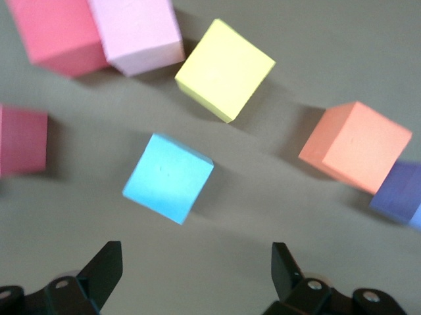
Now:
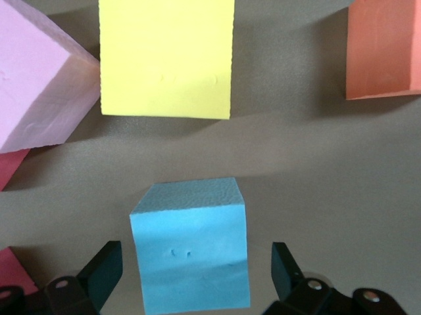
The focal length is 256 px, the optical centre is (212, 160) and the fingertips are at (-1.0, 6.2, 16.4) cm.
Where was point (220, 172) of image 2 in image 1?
[205, 152]
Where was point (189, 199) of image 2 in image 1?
[186, 147]
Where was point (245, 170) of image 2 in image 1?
[219, 159]
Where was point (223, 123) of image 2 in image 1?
[225, 126]
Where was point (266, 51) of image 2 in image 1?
[272, 103]
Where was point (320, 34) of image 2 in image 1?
[304, 114]
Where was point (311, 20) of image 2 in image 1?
[304, 103]
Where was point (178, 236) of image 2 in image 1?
[169, 161]
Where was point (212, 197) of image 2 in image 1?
[198, 154]
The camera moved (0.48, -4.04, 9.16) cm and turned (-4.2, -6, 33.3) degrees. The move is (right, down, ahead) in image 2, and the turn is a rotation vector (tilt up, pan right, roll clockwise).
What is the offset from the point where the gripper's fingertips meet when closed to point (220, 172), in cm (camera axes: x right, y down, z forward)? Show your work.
Match in image 1: (205, 152)
Lens distortion: small
Corrected for the turn = (205, 152) rotated by (4.2, 6, -33.3) degrees = (222, 132)
Parallax in y = 132 − 172 = -40 px
Pixels from centre = 132 − 160 = -28 px
Depth = (focal length × move down − pixels from centre × move ahead) ÷ parallax = (256 × (-4.04) − (-28) × 9.16) ÷ (-40) = (-1034.24 − (-256.48)) ÷ (-40) = -777.76 ÷ (-40) = 19.4 cm
Right of the camera = (x − centre x) × depth ÷ focal length = (220 − 212) × 19.4 ÷ 256 = 0.6 cm
Down from the camera = (y − centre y) × depth ÷ focal length = (172 − 160) × 19.4 ÷ 256 = 0.9 cm
Offset = (right, down, depth) − fingertips = (0.6, 0.9, 19.4) − (-1.0, 6.2, 16.4) = (1.6, -5.3, 3.0) cm
If I closed now, would that point be between the fingertips? no
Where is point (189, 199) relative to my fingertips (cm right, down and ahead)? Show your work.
Match in image 1: (186, 147)
Lens distortion: small
Corrected for the turn = (186, 147) rotated by (4.2, 6, -33.3) degrees = (203, 138)
Parallax in y = 138 − 199 = -61 px
Pixels from centre = 138 − 160 = -22 px
Depth = (focal length × move down − pixels from centre × move ahead) ÷ parallax = (256 × (-4.04) − (-22) × 9.16) ÷ (-61) = (-1034.24 − (-201.52)) ÷ (-61) = -832.72 ÷ (-61) = 13.7 cm
Right of the camera = (x − centre x) × depth ÷ focal length = (189 − 212) × 13.7 ÷ 256 = -1.2 cm
Down from the camera = (y − centre y) × depth ÷ focal length = (199 − 160) × 13.7 ÷ 256 = 2.1 cm
Offset = (right, down, depth) − fingertips = (-1.2, 2.1, 13.7) − (-1.0, 6.2, 16.4) = (-0.2, -4.1, -2.7) cm
If I closed now, would that point be between the fingertips? no
